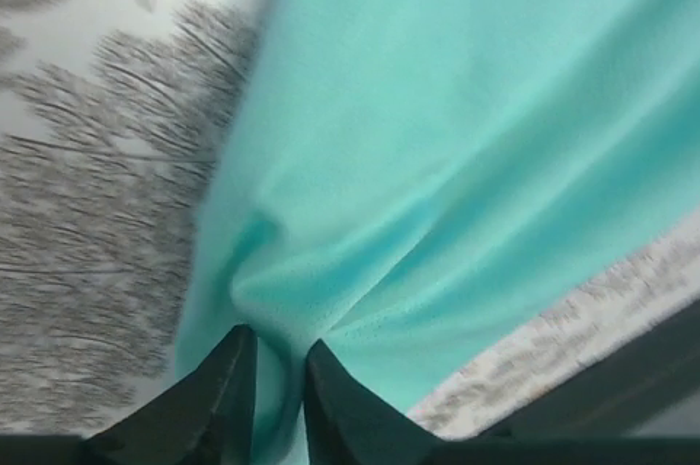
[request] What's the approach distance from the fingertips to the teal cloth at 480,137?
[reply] 0.045 metres
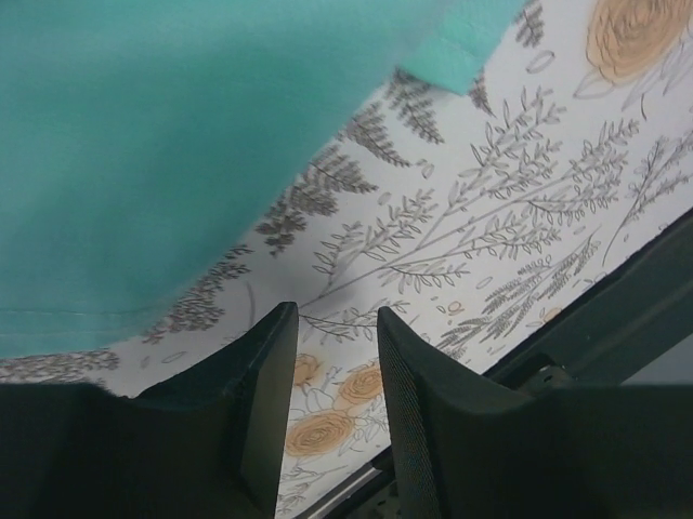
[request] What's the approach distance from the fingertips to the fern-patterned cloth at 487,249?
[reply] 0.033 metres
